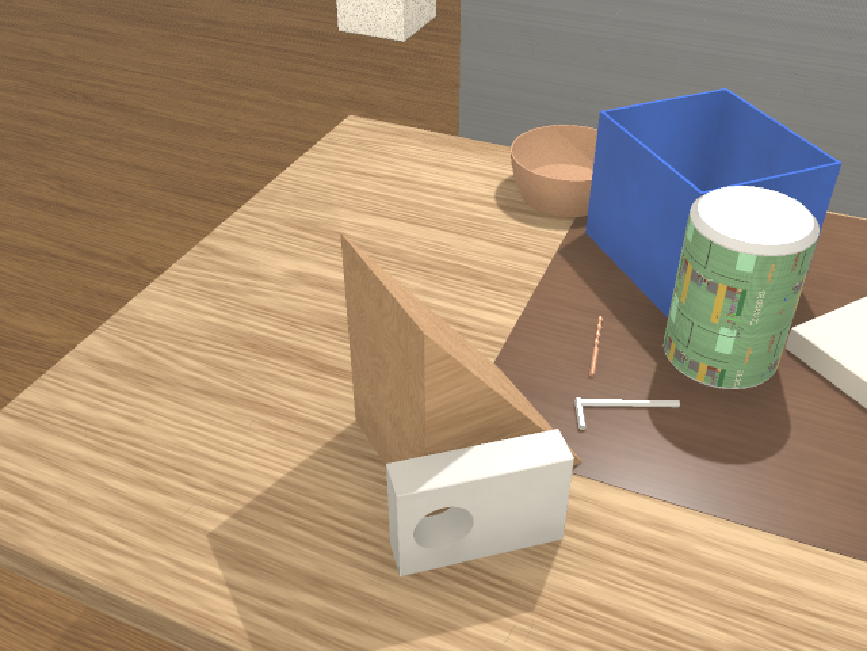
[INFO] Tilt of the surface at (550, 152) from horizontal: 73°
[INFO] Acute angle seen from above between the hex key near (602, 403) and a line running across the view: 1°
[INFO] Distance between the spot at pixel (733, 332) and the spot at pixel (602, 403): 8.9 cm
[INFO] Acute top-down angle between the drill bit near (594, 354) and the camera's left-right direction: 76°
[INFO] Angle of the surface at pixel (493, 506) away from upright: 0°
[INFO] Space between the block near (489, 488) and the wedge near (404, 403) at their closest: 0.5 cm
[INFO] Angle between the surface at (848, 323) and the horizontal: 0°
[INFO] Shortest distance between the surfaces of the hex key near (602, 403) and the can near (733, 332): 2.2 cm
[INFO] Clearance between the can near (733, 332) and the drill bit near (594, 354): 4.2 cm
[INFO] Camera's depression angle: 39°
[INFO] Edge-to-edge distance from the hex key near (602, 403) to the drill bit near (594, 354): 2.4 cm
